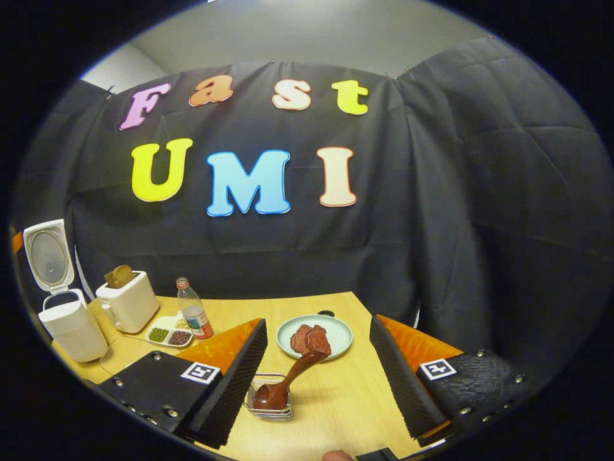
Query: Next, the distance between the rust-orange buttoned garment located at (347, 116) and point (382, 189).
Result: I can't answer that: there isn't a rust-orange buttoned garment in the photo.
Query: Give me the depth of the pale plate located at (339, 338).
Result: 46.3 centimeters
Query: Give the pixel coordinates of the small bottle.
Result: (194, 310)
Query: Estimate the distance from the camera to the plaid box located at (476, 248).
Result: The camera can't see the plaid box from here.
